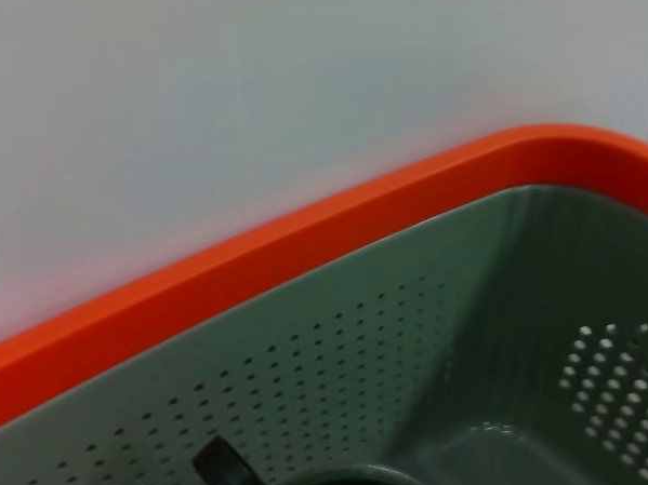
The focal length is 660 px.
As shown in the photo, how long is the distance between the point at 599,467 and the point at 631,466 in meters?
0.02

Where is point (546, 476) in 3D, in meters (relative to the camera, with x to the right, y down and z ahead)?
(0.118, 0.125, 0.351)

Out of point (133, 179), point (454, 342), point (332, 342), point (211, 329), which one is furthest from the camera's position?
point (454, 342)

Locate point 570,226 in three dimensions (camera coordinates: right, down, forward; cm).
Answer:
(10.2, -0.7, 27.4)

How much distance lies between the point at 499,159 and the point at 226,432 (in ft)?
0.50

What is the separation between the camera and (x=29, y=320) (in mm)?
199

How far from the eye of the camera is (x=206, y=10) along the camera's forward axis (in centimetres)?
17.6

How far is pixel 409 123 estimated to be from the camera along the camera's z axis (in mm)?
242

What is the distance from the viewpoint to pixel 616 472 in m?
0.33

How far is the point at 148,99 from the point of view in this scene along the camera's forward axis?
18.2 centimetres

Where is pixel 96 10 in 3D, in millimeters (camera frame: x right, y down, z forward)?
(-55, -56, 162)

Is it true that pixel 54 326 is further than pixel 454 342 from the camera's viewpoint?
No

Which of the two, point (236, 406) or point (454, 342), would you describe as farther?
point (454, 342)

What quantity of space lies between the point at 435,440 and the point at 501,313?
94 millimetres

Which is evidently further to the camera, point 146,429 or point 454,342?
point 454,342

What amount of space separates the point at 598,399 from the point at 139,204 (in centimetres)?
23.3

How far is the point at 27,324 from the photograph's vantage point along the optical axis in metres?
0.20

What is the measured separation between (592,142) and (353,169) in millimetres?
93

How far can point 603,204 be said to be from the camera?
26.0cm

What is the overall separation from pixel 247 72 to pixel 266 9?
0.73 inches

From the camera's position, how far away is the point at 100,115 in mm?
177

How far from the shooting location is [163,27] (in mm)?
173

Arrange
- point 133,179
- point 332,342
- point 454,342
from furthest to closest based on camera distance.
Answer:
point 454,342 > point 332,342 > point 133,179
